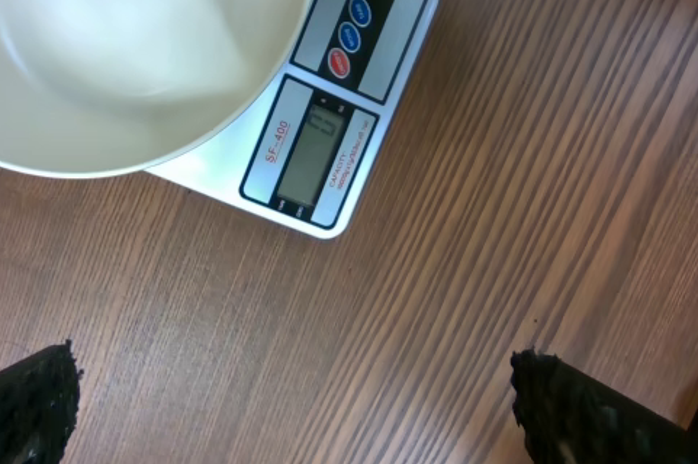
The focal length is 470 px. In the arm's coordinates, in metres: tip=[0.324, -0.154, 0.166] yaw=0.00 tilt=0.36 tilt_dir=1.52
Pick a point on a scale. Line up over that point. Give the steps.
Scale: pixel (285, 164)
Spot straight below the gripper: (300, 237)
Offset right in the image ~ -0.008 m
Offset up in the image ~ 0.042 m
Image right, in the arm's axes = (cos(yaw), sin(yaw)) = (cos(0.00), sin(0.00)) = (1.000, 0.000)
Image up, in the arm's axes = (-sin(yaw), cos(yaw)) = (0.000, 1.000)
Move = offset right * image right + offset up * image up = -0.008 * (1.000, 0.000) + 0.042 * (0.000, 1.000) = (-0.008, 0.042) m
Goal = tip + move = (0.324, -0.154) + (-0.008, 0.042) = (0.316, -0.112) m
Distance to move = sqrt((-0.008)**2 + 0.042**2) = 0.043 m
Lined up before the move (within 0.02 m)? 0.043 >= 0.02, so no
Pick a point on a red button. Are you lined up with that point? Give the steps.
Red button: pixel (340, 65)
Spot straight below the gripper: (300, 237)
Offset right in the image ~ 0.020 m
Offset up in the image ~ 0.094 m
Image right, in the arm's axes = (cos(yaw), sin(yaw)) = (cos(0.00), sin(0.00)) = (1.000, 0.000)
Image up, in the arm's axes = (-sin(yaw), cos(yaw)) = (0.000, 1.000)
Move = offset right * image right + offset up * image up = 0.020 * (1.000, 0.000) + 0.094 * (0.000, 1.000) = (0.020, 0.094) m
Goal = tip + move = (0.324, -0.154) + (0.020, 0.094) = (0.344, -0.060) m
Distance to move = sqrt(0.020**2 + 0.094**2) = 0.096 m
Lined up (within 0.02 m)? 0.096 >= 0.02, so no
